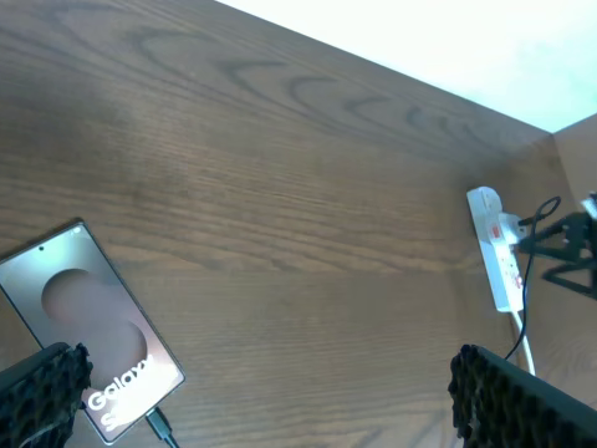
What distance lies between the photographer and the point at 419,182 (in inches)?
25.61

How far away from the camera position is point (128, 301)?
332 mm

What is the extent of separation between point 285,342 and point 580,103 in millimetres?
890

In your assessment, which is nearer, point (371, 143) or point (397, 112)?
point (371, 143)

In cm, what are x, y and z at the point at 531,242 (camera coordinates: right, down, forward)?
(31.3, 2.4, 56.3)

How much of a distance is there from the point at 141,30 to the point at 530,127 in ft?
2.94

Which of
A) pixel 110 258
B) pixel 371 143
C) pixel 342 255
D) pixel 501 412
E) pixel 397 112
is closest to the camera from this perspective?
pixel 501 412

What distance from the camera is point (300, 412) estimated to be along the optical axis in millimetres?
408

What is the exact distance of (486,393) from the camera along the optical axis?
0.09m

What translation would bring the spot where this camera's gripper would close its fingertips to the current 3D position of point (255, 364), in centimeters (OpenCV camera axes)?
(-3.5, 10.4, 30.0)

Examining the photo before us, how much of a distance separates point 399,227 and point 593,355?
53.5 centimetres

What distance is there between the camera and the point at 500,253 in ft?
2.21

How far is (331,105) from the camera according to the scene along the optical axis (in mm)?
581

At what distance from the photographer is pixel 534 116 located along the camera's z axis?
0.95 m

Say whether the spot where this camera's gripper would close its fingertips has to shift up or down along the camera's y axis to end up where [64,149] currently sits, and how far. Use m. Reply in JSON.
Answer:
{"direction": "up", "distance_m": 0.100}

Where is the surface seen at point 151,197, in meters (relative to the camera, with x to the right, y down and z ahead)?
(-0.143, -0.026, 0.382)

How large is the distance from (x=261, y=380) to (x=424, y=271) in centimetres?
30.3

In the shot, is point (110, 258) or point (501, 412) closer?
point (501, 412)

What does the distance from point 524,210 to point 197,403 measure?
2.427ft

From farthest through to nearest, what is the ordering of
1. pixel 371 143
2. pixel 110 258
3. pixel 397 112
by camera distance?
pixel 397 112, pixel 371 143, pixel 110 258

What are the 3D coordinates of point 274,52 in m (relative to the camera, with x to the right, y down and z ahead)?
(-0.034, -0.232, 0.546)

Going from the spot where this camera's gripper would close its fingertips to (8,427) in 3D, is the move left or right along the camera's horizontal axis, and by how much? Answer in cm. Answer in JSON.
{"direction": "left", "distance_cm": 4.6}

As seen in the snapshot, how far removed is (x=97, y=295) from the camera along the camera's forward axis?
1.049 feet

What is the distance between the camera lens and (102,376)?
30.6 cm

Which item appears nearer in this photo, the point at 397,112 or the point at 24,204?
the point at 24,204

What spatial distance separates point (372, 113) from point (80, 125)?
0.42 meters

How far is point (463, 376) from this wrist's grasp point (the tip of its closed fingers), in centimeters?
4.8
